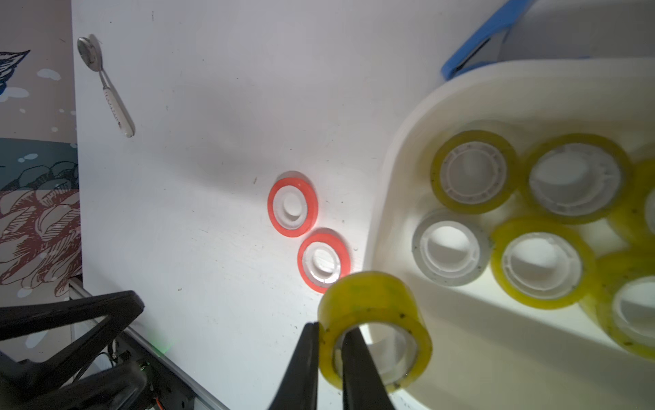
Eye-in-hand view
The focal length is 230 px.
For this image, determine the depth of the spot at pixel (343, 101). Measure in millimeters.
195 mm

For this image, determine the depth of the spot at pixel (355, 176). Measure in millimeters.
196 mm

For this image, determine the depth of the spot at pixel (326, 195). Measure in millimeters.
209 mm

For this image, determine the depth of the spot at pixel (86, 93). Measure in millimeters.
387 mm

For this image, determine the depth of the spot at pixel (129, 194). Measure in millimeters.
354 mm

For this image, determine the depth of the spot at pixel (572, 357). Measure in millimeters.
144 mm

